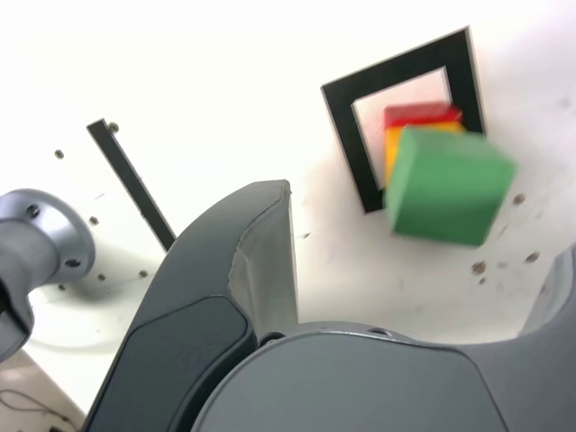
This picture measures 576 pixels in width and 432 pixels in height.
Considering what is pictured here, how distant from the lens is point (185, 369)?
0.06 m

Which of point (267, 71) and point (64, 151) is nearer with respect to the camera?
point (267, 71)

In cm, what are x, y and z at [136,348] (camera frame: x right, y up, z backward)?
(-2.9, -2.5, -6.7)

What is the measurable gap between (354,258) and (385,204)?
2.26 inches

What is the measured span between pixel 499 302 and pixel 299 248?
18.2cm

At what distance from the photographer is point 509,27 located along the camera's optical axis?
0.21 m

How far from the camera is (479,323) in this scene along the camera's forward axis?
0.32m

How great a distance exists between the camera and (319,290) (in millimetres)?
331

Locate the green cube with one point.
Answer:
(445, 184)

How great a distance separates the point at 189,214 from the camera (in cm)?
31.3

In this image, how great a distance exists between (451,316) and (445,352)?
0.30m

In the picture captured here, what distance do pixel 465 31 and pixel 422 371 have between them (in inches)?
9.19

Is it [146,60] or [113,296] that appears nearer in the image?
[146,60]

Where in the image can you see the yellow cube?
(394, 149)

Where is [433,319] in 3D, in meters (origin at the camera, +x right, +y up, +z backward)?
(0.135, -0.096, -0.326)

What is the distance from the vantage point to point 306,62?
0.789 feet

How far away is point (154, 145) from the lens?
0.941ft

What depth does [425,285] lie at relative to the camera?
0.31 m

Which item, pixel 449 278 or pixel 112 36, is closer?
pixel 112 36
